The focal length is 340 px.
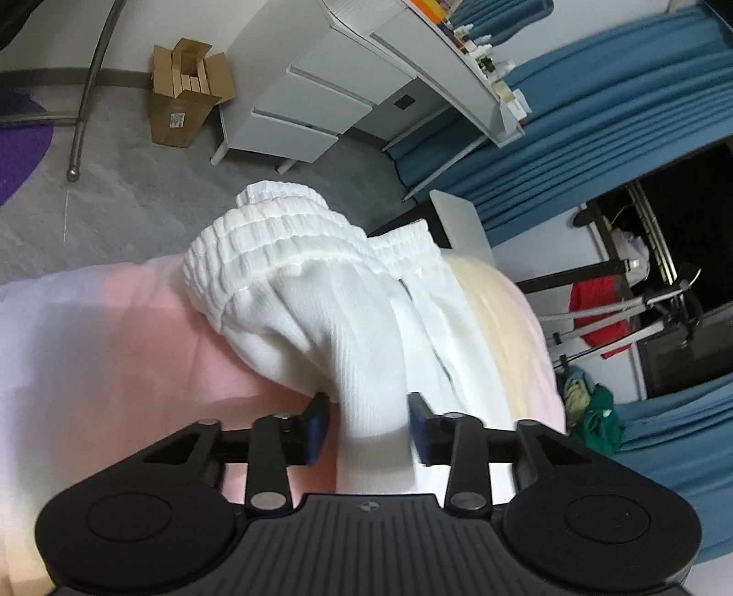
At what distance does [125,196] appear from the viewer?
75.0 cm

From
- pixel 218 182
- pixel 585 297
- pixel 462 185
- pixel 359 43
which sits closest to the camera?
pixel 359 43

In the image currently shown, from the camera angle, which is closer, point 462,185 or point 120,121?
point 120,121

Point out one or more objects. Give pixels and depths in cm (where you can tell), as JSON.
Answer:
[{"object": "gathered elastic waistband", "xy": [284, 239]}, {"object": "open cardboard box", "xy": [188, 92], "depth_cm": 71.7}, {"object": "white drawer cabinet", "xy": [312, 101], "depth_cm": 88.9}]

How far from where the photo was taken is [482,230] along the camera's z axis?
1425 millimetres

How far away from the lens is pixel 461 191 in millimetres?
1859

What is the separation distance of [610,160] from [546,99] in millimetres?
494

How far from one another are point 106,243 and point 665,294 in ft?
6.005

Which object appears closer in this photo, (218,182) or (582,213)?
(218,182)

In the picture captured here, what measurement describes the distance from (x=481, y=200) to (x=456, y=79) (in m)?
0.925

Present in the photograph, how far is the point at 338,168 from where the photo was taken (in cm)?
158.9

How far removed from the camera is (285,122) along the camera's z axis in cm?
93.2

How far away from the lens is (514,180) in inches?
66.10

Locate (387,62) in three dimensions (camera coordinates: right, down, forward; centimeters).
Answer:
(3.7, -74.9, 81.2)

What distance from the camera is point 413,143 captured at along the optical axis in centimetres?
194.5

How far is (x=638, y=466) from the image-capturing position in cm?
135.8

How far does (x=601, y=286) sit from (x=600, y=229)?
1.737ft

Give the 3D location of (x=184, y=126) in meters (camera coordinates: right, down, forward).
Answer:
(-0.620, -0.607, 0.856)
